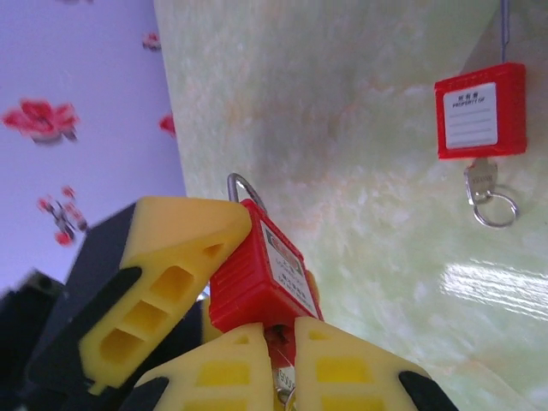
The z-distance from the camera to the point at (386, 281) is 27.4 centimetres.
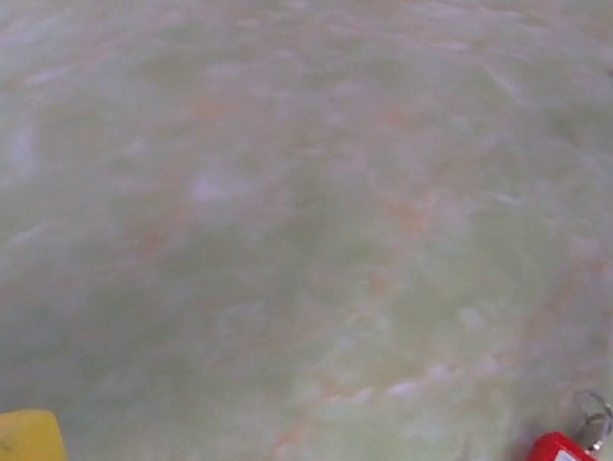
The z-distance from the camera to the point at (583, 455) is 28.1 centimetres.
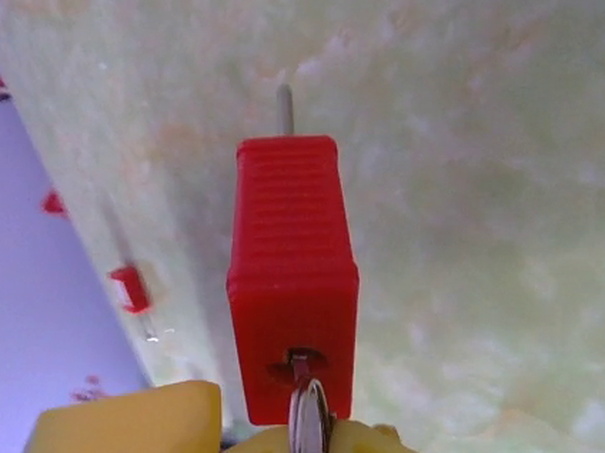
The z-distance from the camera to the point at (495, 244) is 22.3 centimetres.
